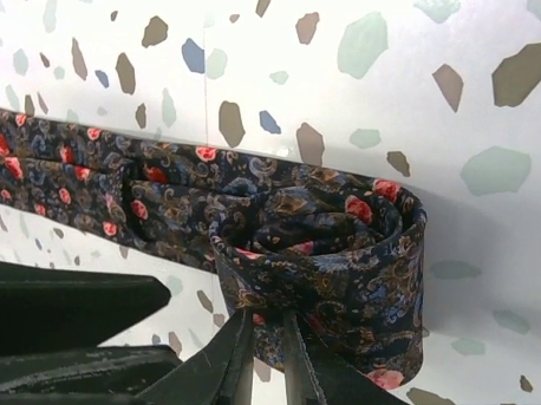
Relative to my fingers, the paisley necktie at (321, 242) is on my right.
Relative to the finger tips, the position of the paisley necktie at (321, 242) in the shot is higher.
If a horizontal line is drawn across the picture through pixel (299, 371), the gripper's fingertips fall above it.
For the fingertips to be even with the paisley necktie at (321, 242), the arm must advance 0.025 m.
